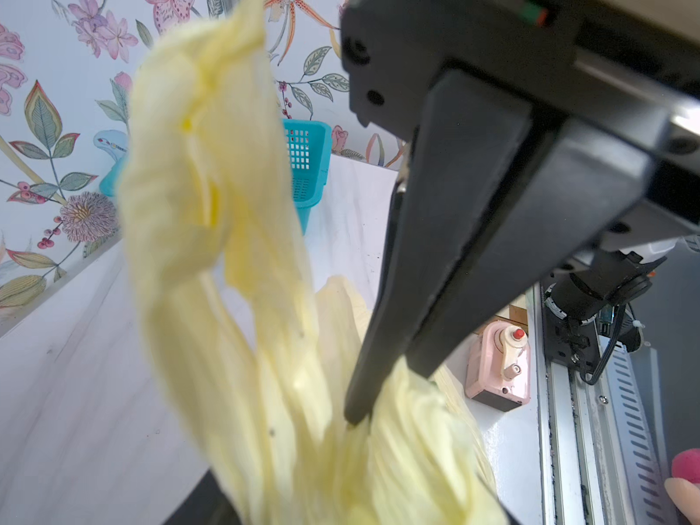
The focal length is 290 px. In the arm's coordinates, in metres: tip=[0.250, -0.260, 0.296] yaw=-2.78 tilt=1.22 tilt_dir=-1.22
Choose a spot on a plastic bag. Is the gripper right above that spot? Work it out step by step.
Plastic bag: at (246, 416)
Going straight down, the gripper lands at: (335, 509)
Error right in the picture: about -0.024 m
Error up in the picture: about -0.006 m, after correcting for the viewing angle (in raw pixels, the point is above the landing spot)
Picture right, in the arm's axes = (cos(yaw), sin(yaw)) = (cos(-2.78), sin(-2.78)) = (-0.935, -0.354)
Picture up, in the arm's axes = (-sin(yaw), cos(yaw)) = (0.354, -0.935)
Move = error right * picture right + error up * picture up = -0.024 * (-0.935, -0.354) + (-0.006) * (0.354, -0.935) = (0.020, 0.014) m
New position = tip + move = (0.250, -0.260) + (0.020, 0.014) = (0.270, -0.246) m
Length of the move = sqrt(0.020^2 + 0.014^2) = 0.024 m
Lined up (within 0.02 m)? 0.024 >= 0.02, so no
